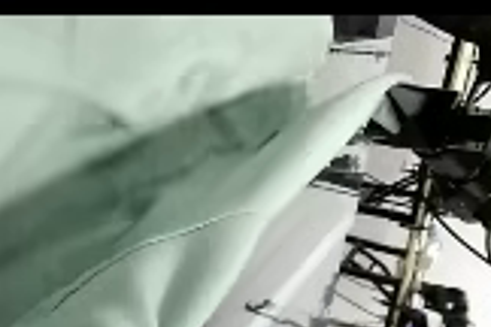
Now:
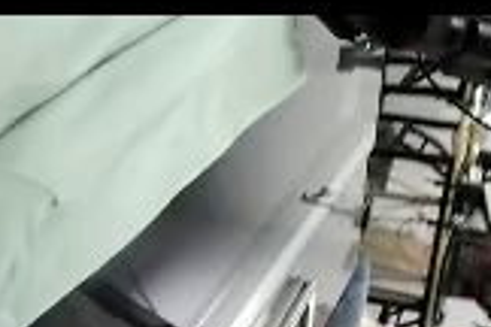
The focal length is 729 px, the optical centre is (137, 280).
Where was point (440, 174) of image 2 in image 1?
[386, 295]
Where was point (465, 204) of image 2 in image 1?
[408, 326]
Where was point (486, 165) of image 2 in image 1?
[427, 295]
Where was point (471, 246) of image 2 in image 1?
out of view
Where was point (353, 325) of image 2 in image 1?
out of view
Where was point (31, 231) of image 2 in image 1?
[109, 119]
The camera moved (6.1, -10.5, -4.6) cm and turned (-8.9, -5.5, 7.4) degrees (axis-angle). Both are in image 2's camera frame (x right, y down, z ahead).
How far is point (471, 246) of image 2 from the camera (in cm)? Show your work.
In image 1: out of view, so can't triangulate
Estimated depth ≈ 285.7 cm
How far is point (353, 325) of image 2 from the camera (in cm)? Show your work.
In image 1: out of view, so can't triangulate
Estimated depth ≈ 248.7 cm
